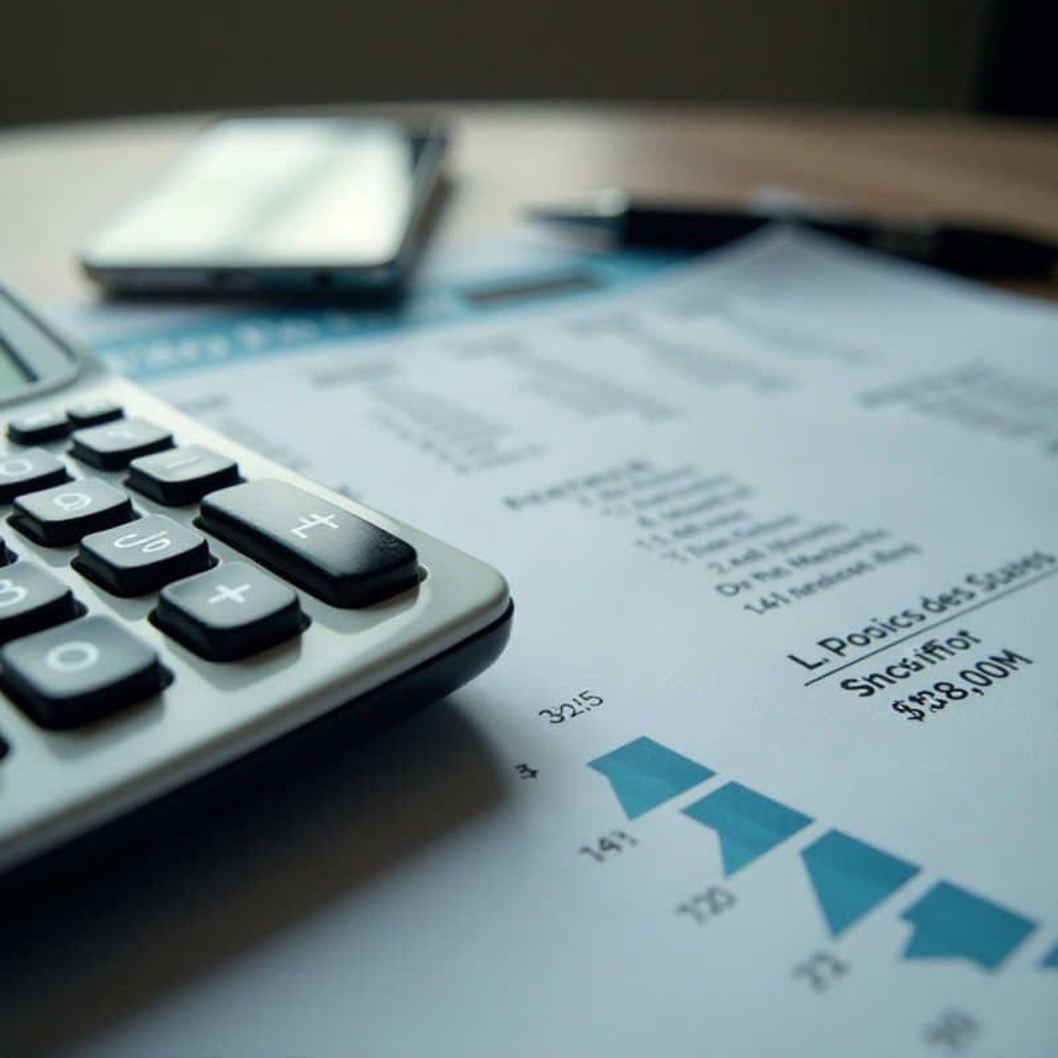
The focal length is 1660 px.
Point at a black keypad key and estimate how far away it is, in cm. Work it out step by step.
Location: (311, 542)
Edge pixels: (203, 500), (414, 582)
Apparent span = √((414 − 203)² + (582 − 500)²) = 226 px
Actual span ≈ 2.6 cm
Depth = focal length × actual span / apparent span = 1660 × 2.6 / 226 = 19.1 cm
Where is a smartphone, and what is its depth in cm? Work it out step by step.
Location: (279, 209)
Edge pixels: (81, 254), (441, 175)
Apparent span = √((441 − 81)² + (254 − 175)²) = 369 px
Actual span ≈ 8.3 cm
Depth = focal length × actual span / apparent span = 1660 × 8.3 / 369 = 37.3 cm
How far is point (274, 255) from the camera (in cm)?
34.4
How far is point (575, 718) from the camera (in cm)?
19.3
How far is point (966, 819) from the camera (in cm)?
17.7
